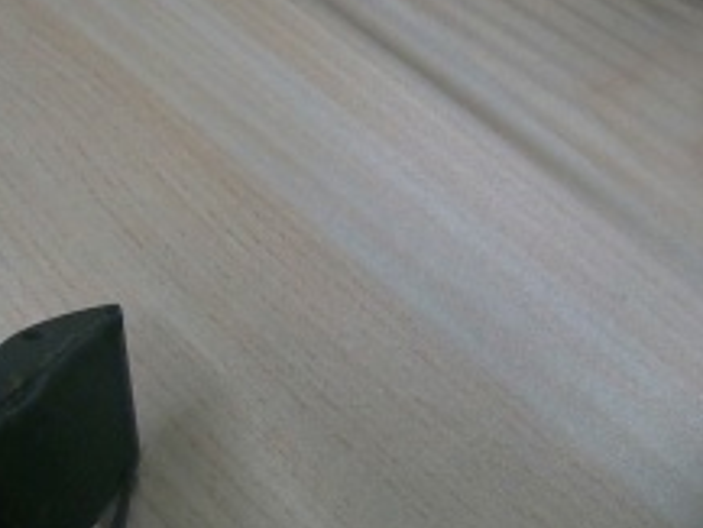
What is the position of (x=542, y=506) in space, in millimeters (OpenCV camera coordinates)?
(26, 32, 91)

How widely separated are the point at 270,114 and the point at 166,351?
46 millimetres

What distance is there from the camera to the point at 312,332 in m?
0.105

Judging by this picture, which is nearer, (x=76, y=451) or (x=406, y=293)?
(x=76, y=451)

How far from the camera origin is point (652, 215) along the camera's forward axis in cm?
11.1

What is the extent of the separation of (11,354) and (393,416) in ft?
0.161

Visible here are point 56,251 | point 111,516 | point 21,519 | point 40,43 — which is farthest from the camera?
point 40,43

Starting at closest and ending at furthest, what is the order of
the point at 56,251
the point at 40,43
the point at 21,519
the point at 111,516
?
the point at 21,519
the point at 111,516
the point at 56,251
the point at 40,43

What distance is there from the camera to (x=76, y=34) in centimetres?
13.8

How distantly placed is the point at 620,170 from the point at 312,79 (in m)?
0.057

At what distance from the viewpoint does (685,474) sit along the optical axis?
0.300ft

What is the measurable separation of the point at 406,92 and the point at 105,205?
0.055m

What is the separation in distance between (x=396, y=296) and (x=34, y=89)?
7.8cm

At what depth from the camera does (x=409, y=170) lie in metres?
0.118

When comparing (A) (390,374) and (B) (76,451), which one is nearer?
(B) (76,451)

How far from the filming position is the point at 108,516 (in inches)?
3.71

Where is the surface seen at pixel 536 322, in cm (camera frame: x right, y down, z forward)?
(2.8, 0.9, 10.4)

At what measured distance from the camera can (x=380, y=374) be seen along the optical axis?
4.00 inches

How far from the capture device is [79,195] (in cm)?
12.0

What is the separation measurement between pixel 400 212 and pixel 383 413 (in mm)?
34

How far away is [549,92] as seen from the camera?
0.125 meters

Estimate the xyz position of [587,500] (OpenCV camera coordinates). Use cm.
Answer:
(3.2, 3.2, 9.1)

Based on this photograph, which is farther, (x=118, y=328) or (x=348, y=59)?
(x=348, y=59)
